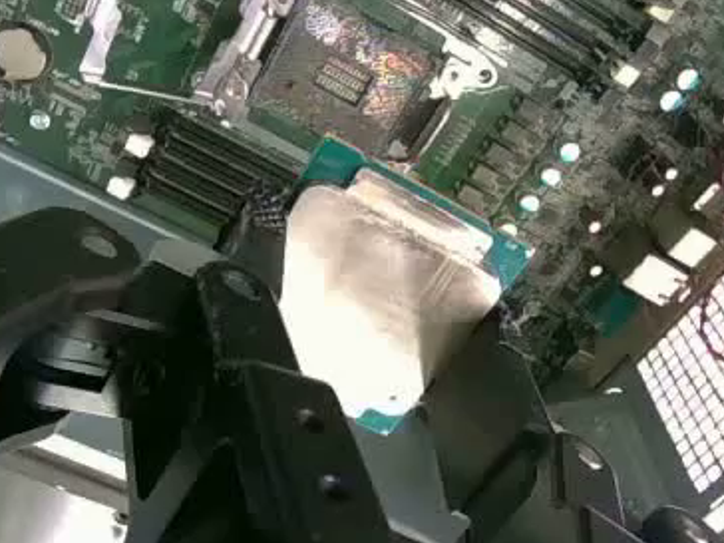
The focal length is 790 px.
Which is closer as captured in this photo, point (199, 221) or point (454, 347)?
point (454, 347)

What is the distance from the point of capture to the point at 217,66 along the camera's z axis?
300 mm

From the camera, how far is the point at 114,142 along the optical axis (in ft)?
1.060

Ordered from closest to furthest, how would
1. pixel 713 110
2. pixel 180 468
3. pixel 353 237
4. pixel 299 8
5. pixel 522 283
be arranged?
pixel 180 468, pixel 353 237, pixel 299 8, pixel 713 110, pixel 522 283

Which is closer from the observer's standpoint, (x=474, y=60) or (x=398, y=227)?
(x=398, y=227)

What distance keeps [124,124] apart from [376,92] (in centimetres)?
10.2

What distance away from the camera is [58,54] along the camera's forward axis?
30.5 centimetres

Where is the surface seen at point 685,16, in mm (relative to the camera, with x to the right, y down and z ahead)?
(119, -93, 303)

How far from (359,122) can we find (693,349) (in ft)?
0.520

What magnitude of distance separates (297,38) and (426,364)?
0.614 ft

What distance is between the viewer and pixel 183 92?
1.028ft

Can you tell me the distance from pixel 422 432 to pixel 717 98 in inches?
6.91

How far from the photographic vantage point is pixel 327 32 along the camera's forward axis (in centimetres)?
29.9

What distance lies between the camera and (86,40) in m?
0.302

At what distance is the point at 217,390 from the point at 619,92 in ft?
0.820

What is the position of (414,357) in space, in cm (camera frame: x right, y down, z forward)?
(1.0, 1.6, 14.7)

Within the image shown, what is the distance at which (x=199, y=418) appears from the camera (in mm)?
93

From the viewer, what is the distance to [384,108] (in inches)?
12.41

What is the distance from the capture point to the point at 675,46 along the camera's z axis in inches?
12.16

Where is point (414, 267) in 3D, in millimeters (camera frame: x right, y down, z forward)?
(9, -1, 142)

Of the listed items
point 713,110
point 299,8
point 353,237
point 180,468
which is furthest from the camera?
point 713,110

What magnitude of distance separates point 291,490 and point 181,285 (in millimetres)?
47

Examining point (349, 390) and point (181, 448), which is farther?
point (349, 390)
